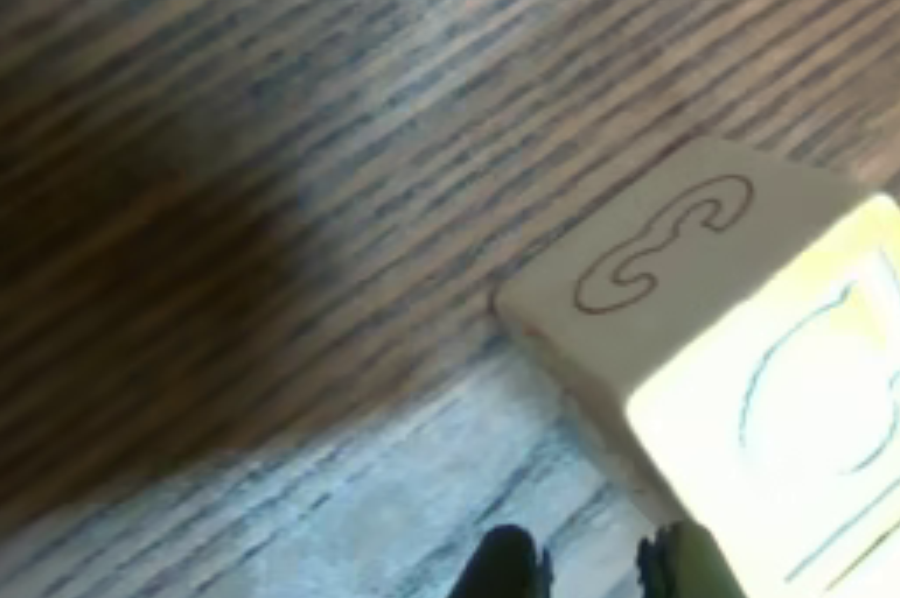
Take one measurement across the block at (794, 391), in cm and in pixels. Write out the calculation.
Physical size ≈ 4.1 cm
Opposite edges: (632, 182), (896, 522)
Size in pixels = √((896 − 632)² + (522 − 182)²) = 430 px
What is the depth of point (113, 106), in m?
0.096
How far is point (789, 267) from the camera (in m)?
0.092
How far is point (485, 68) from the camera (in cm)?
11.0
